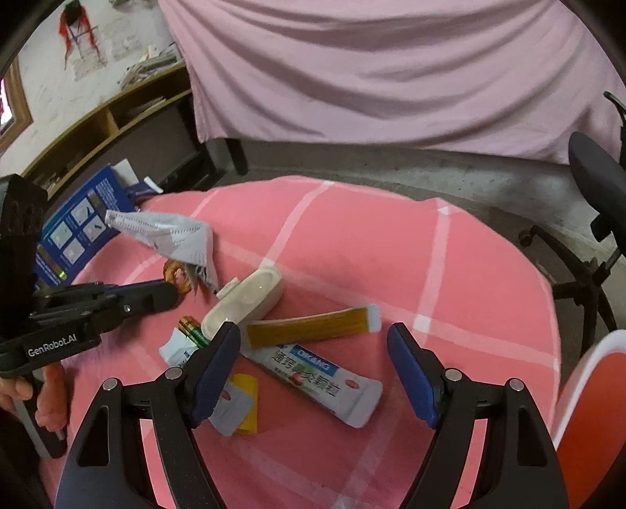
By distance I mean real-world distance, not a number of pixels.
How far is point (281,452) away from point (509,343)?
Around 13.4 centimetres.
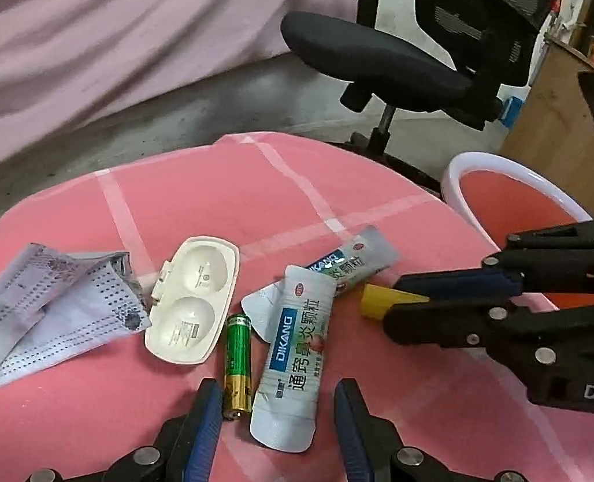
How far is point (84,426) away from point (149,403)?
Around 2.5 centimetres.
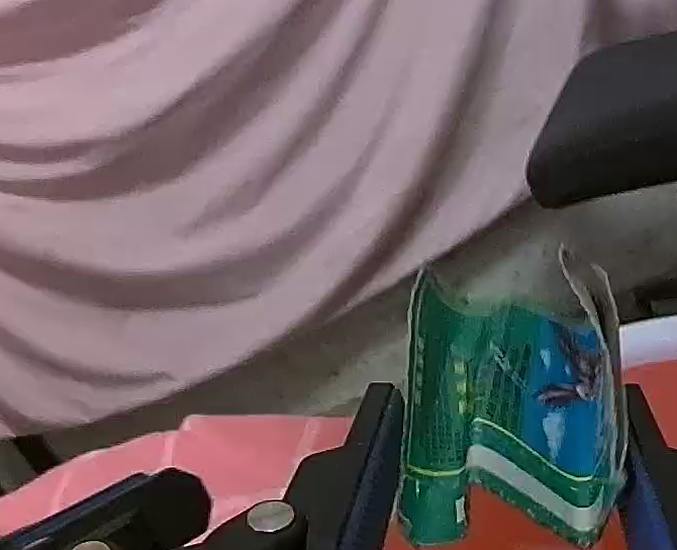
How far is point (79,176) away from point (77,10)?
Around 30.0 centimetres.
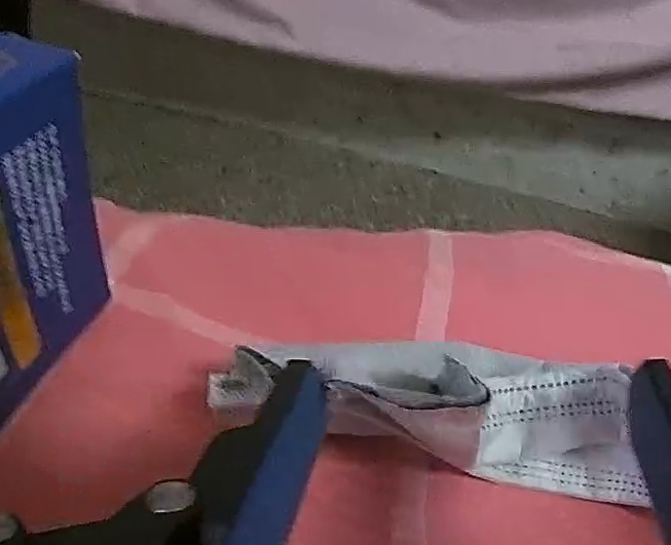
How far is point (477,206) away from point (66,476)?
Around 100.6 centimetres.
